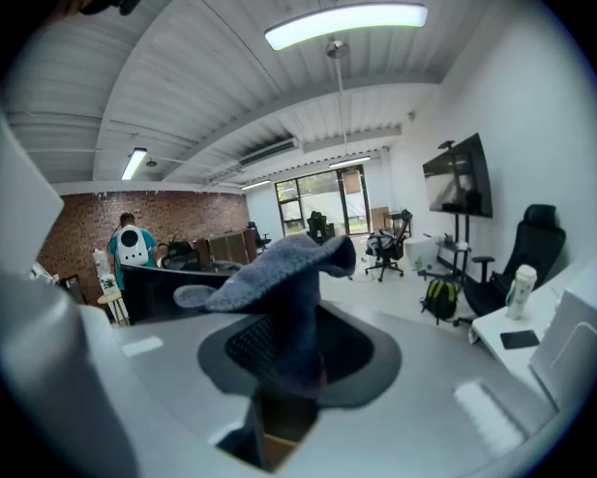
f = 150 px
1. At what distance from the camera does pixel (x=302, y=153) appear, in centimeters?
299.9 centimeters
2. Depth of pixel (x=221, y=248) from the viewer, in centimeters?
274.8 centimeters
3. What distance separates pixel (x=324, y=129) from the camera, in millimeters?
2566 millimeters
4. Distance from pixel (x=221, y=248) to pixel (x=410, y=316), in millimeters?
3198 millimeters
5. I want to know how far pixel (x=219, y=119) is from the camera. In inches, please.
65.9 inches
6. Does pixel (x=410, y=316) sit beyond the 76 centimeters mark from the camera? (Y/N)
Y
